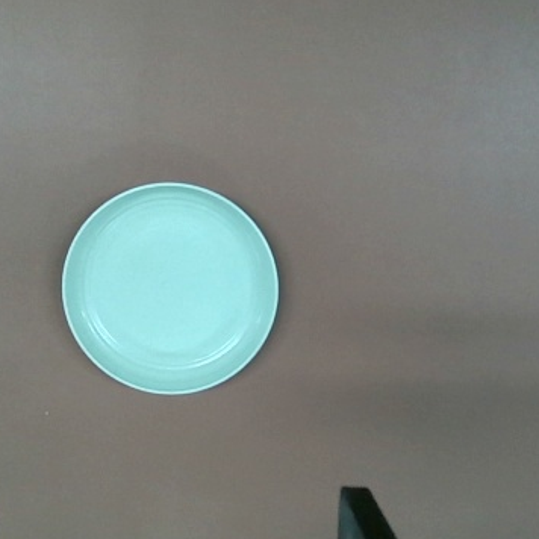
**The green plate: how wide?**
roughly 7.8 inches

